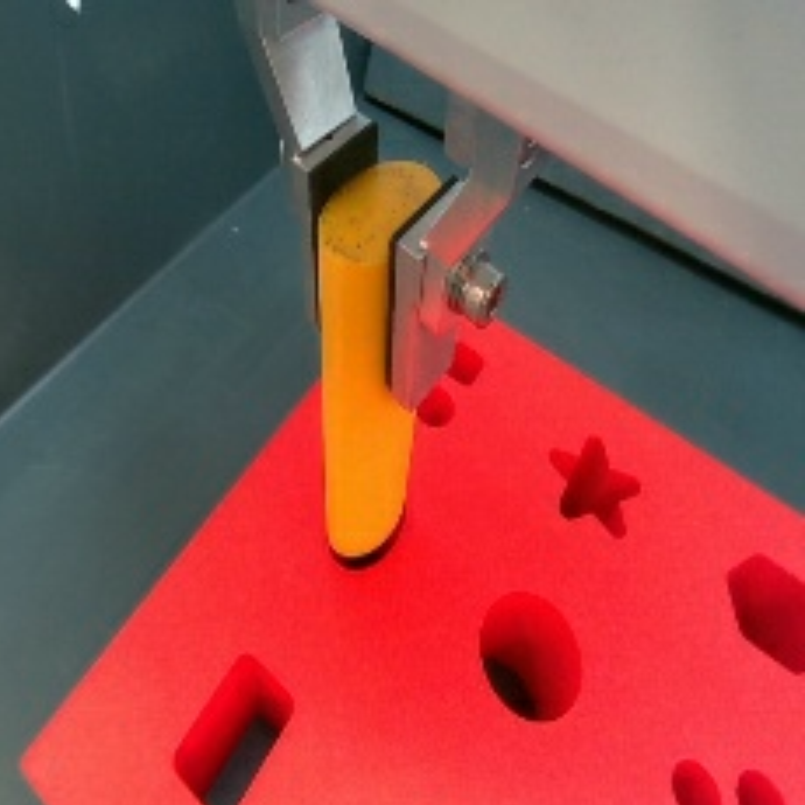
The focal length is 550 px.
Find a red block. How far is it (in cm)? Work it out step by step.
Position in the image: (526, 694)
Opposite edges: (138, 610), (792, 610)
Apparent span = 792 − 138 = 654 px
True span ≈ 24.8 cm
Distance = focal length × true span / apparent span = 550 × 24.8 / 654 = 20.9 cm
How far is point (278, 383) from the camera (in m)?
0.310
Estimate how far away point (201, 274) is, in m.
0.352
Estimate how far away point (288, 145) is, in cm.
12.4
